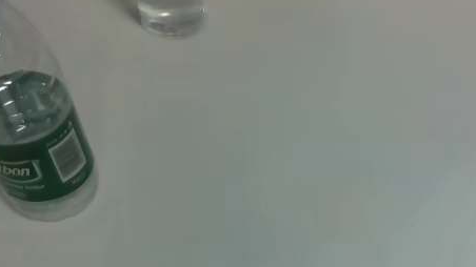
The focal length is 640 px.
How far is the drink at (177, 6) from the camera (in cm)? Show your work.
Actual size ≈ 5.1 cm
Opposite edges: (138, 6), (202, 6)
Size in pixels = 202 - 138 = 64 px
Distance = focal length * actual size / size in pixels = 640 * 5.1 / 64 = 51.0 cm
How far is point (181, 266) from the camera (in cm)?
39.9
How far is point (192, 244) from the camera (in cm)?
41.0
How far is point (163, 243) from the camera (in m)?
0.41
